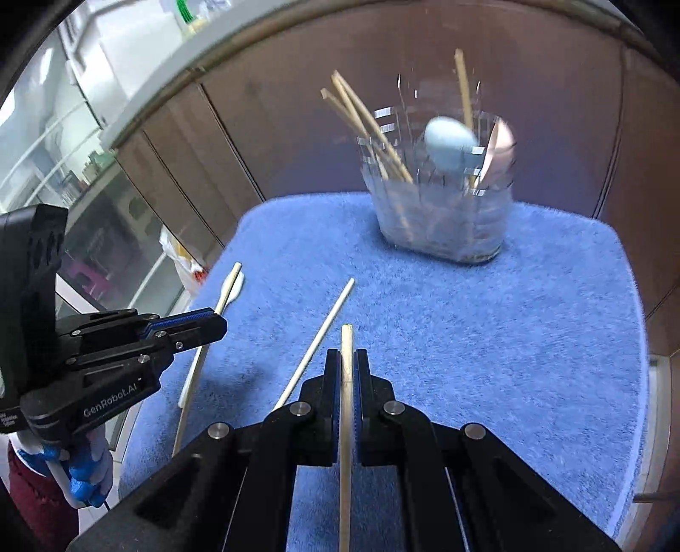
Q: Find the light blue spoon and give the pixel. Write "skip" for anything that's not in the picture.
A: (x=449, y=140)
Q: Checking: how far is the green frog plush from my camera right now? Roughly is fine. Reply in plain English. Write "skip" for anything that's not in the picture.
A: skip
Q: Say the depth of the holder. Roughly is fine. Reply in plain English. Write "skip" for anything that's not in the picture.
A: Close to 212 mm.
Q: Find a pinkish spoon. Give the pixel, then the depth in mm. Write "skip" for anything that's not in the picture.
A: (x=500, y=149), 147 mm
